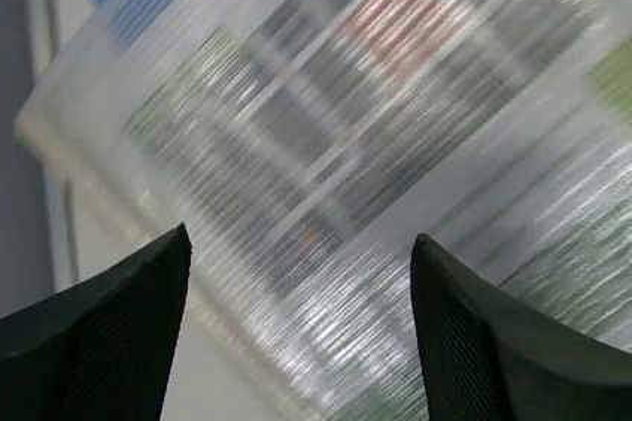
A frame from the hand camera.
Relative to the jaws, the side-to-side position of the folder at (412, 66) is 1.6 inches right.
The folder at (412, 66) lies ahead of the gripper tips, along the gripper axis, by 3.7 inches.
